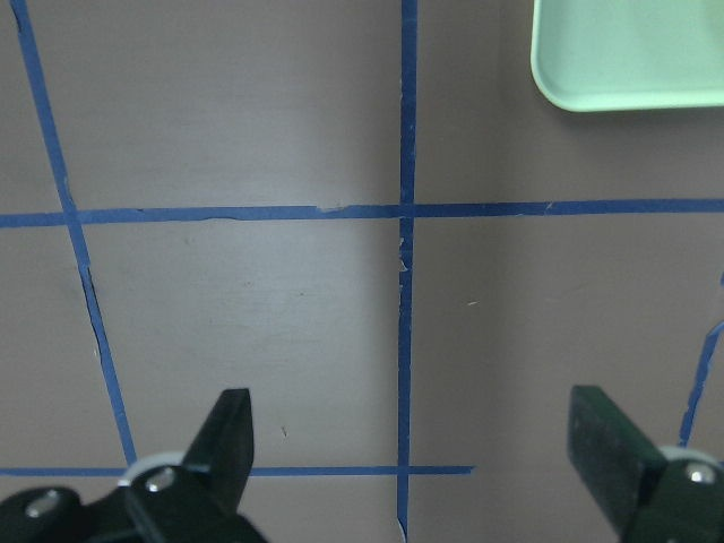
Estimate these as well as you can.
Work out how far the spot at (240, 356) is from the camera's viewpoint. Measure in millimeters. A rough figure will do. Answer in JSON.
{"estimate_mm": 417}

Give the 3D distance separating the spot at (333, 309) and the spot at (240, 356). Measure in millimeters. A rough figure will do. Answer in JSON.
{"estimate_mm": 85}

Between the spot at (243, 241) and the spot at (416, 108), what's the distance (millimeters)? A rough figure will do. Answer in JSON.
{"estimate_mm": 152}

Please tell me whether the spot at (333, 309) or the spot at (416, 108) is farther from the camera. Answer in JSON.
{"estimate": "spot at (333, 309)"}

